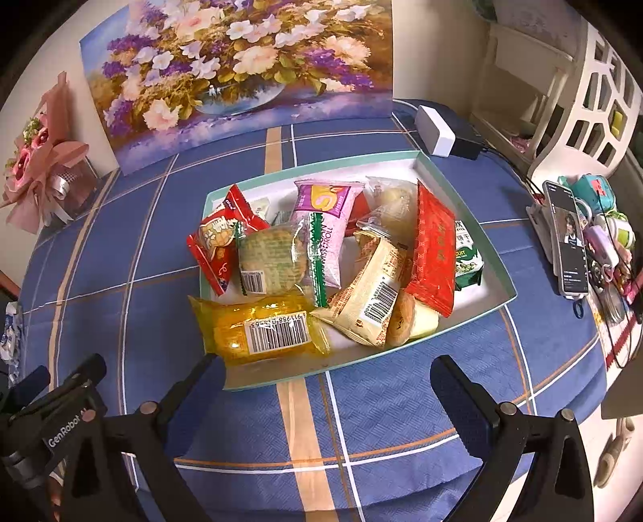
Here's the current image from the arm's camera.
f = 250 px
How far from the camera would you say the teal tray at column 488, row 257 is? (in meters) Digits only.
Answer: 0.23
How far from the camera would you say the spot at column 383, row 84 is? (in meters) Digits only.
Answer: 0.34
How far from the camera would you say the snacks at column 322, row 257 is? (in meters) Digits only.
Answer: 0.18
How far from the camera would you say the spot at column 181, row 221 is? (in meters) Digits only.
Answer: 0.30
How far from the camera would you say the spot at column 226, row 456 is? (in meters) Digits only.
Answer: 0.17
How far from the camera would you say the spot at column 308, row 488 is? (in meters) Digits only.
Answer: 0.16
